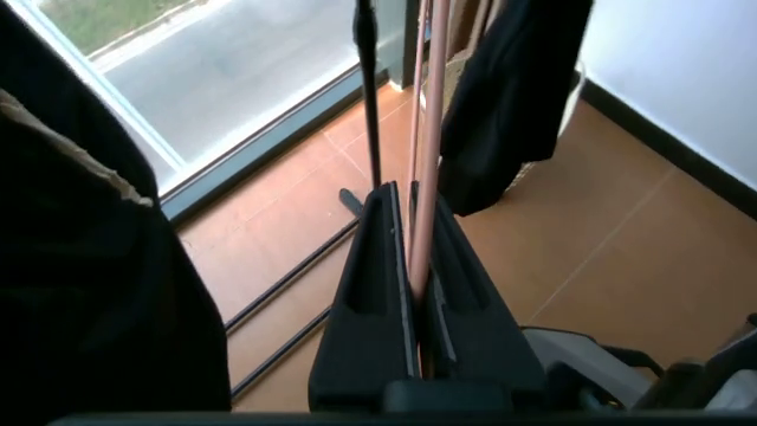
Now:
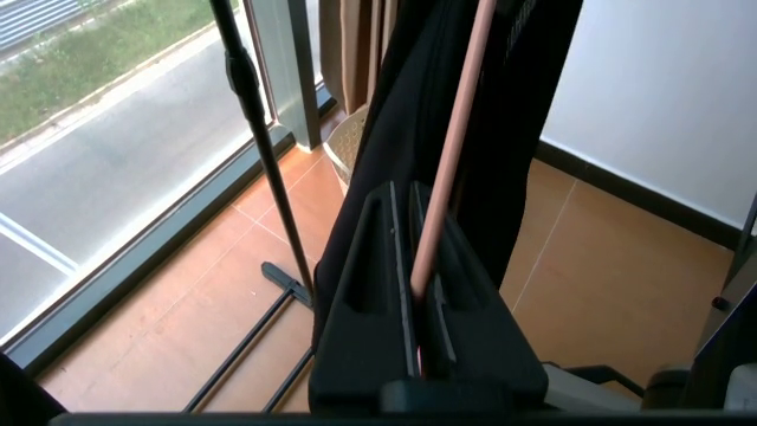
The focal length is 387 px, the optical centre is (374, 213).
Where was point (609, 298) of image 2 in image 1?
[670, 294]
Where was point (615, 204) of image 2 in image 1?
[711, 201]
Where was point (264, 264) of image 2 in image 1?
[342, 190]
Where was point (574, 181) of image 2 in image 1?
[670, 168]
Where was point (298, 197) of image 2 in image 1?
[383, 133]
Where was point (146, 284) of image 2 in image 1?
[241, 187]
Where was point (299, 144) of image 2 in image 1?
[392, 82]
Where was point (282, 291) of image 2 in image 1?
[353, 217]
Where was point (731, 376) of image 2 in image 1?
[732, 377]
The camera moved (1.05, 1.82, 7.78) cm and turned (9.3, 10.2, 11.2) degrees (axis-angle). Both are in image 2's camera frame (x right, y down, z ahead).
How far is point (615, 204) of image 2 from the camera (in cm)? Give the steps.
Match in image 1: (711, 201)
Lens distortion: too large to triangulate
Depth ≈ 133.9 cm
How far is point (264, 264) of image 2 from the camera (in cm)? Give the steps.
Match in image 1: (342, 190)
Lens distortion: small
With the camera's turn undone = (342, 190) rotated by (-9.3, -10.2, -11.2) degrees = (273, 267)
Disparity in x = 273 - 264 = 9 px, too small to triangulate
Depth ≈ 118.6 cm
